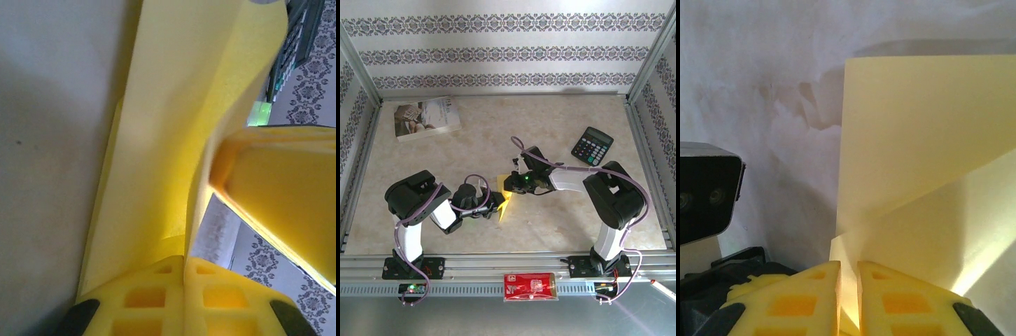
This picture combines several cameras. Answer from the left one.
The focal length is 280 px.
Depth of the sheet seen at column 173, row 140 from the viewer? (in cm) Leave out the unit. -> 8.2
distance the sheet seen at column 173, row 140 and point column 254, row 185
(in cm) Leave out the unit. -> 2.7
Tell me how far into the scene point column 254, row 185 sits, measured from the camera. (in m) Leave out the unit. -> 0.071
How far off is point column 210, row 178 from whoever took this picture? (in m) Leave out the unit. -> 0.080
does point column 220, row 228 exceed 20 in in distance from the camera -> No.
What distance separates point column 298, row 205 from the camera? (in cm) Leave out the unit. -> 6.7
